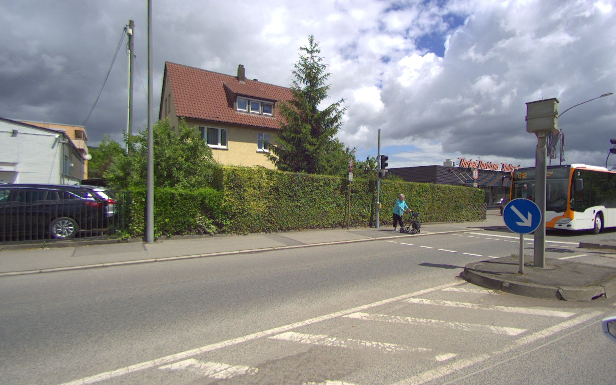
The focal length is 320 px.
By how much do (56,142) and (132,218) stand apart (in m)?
21.4

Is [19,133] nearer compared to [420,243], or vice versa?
[420,243]

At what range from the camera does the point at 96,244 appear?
8.11 m

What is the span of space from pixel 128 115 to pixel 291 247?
6.61m

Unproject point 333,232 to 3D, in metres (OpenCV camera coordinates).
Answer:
(0.86, 1.33, 11.51)

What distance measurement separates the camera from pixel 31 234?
9052mm

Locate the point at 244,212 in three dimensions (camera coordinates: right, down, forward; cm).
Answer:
(-221, 58, 1069)

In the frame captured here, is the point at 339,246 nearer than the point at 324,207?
Yes

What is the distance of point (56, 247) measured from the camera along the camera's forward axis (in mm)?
7605

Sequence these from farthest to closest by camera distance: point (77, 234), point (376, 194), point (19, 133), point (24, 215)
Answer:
point (19, 133)
point (376, 194)
point (77, 234)
point (24, 215)

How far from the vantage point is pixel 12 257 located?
6664 millimetres

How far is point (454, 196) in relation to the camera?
17836mm

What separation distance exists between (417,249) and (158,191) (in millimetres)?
7511

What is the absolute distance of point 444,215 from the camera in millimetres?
17540

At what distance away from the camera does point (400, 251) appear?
27.5 ft

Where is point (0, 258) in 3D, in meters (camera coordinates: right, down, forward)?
(-6.38, 1.27, 6.51)

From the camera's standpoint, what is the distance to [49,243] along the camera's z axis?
7852 mm

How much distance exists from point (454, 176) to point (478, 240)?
23.6 metres

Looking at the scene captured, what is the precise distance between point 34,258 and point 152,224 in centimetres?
275

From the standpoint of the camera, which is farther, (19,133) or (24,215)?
(19,133)

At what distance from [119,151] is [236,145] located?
583 inches

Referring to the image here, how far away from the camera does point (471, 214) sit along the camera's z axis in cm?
1910

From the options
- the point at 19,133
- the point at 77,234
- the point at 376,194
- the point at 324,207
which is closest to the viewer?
the point at 77,234
